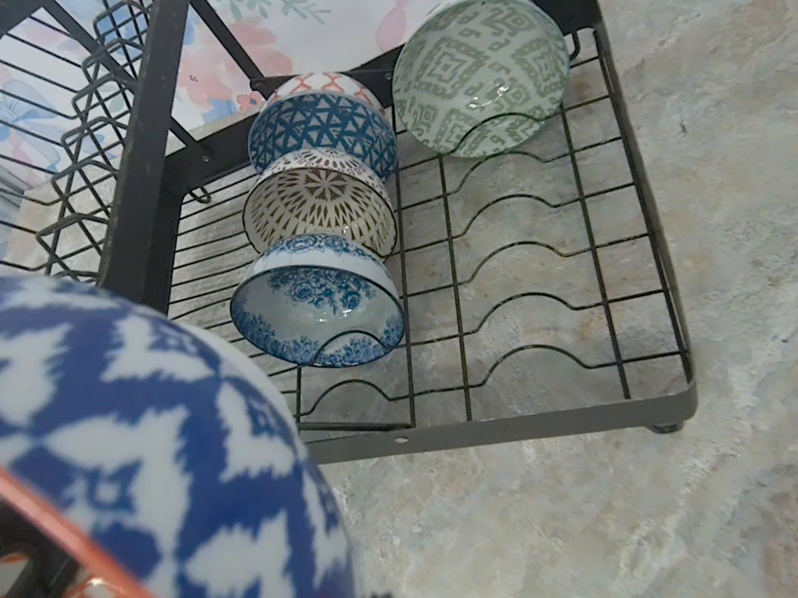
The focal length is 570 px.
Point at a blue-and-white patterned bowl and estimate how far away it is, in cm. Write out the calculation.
Position in the image: (313, 119)
Edges: (251, 127), (395, 138)
Apparent size = √((395 - 251)² + (138 - 127)²) = 144 px
Physical size ≈ 10.7 cm
Distance = focal length × physical size / apparent size = 570 × 10.7 / 144 = 42.4 cm
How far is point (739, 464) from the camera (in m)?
0.302
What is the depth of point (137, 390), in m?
0.066
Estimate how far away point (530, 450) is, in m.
0.356
